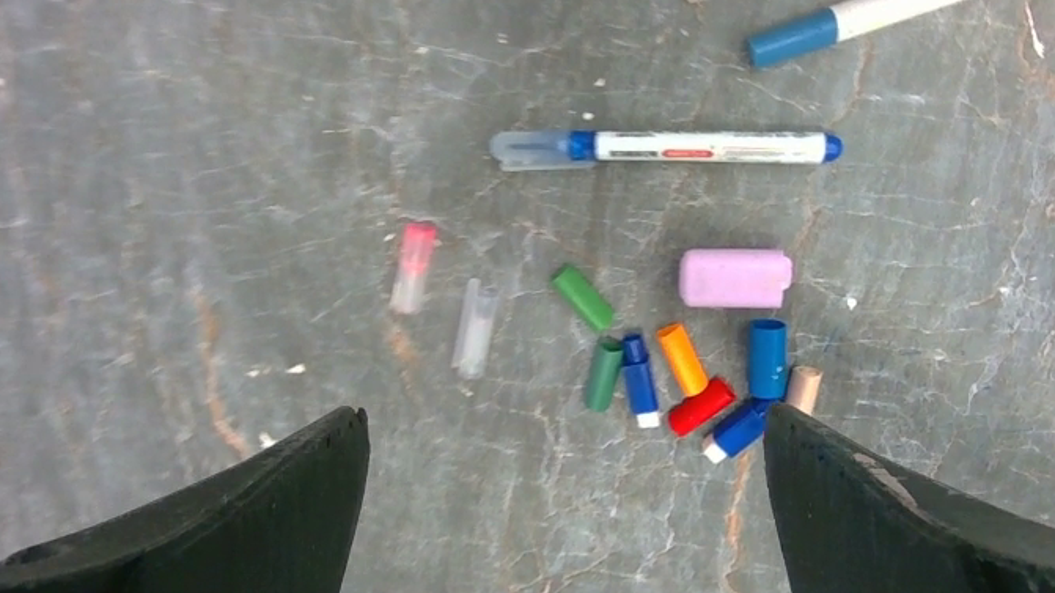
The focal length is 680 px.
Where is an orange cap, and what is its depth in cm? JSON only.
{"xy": [675, 342], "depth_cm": 28.7}
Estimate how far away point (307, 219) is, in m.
0.305
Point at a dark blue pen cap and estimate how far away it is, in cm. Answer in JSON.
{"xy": [632, 345], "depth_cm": 29.1}
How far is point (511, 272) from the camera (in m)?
0.298
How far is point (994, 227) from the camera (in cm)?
26.2
